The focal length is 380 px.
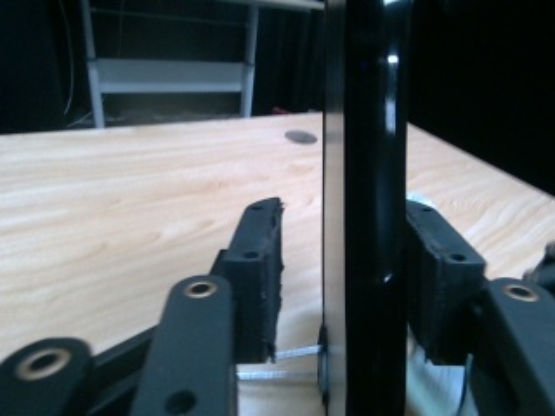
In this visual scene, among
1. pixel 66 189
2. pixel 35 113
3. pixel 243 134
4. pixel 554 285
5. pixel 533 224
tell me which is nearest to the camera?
pixel 554 285

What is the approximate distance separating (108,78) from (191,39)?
1.265ft

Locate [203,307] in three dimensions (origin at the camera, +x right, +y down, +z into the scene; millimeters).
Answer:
(-13, 18, 70)

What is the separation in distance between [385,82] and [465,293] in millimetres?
43

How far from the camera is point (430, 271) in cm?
7.3

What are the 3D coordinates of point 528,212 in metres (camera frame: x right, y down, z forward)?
(0.318, 0.005, 0.457)

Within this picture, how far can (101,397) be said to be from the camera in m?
0.063

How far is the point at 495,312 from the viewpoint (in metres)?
0.063

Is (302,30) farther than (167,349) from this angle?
Yes

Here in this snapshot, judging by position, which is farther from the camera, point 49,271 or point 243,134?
point 243,134

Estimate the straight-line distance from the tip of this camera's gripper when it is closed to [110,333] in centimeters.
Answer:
19.5

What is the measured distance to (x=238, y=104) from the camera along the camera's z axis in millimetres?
2027

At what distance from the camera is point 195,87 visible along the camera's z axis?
1.717m

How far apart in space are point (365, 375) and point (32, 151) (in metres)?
0.451

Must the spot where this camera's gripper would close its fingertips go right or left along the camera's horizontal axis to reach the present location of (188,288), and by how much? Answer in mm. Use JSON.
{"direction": "left", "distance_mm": 35}

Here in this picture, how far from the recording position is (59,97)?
1.391m

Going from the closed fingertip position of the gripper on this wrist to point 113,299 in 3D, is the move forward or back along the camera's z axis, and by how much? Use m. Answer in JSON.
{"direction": "forward", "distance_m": 0.155}

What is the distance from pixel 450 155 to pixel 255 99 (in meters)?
1.486

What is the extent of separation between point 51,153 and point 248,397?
348 millimetres

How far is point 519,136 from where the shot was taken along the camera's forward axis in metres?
0.791

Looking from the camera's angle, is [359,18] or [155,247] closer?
[359,18]

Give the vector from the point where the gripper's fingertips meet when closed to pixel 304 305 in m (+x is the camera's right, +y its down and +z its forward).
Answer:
(0.003, 0.067, 0.171)

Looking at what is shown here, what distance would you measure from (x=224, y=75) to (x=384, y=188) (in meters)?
1.802

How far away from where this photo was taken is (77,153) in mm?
427

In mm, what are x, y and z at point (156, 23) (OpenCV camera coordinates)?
(-492, -758, 1561)

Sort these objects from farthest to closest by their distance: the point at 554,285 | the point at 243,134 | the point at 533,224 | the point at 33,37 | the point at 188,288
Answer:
the point at 33,37 → the point at 243,134 → the point at 533,224 → the point at 554,285 → the point at 188,288

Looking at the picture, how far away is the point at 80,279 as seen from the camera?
27.8 cm
